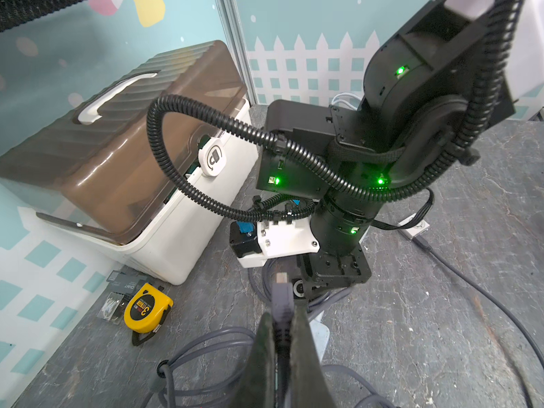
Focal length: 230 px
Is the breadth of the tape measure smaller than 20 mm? No.
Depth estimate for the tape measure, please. It's about 332 mm away.
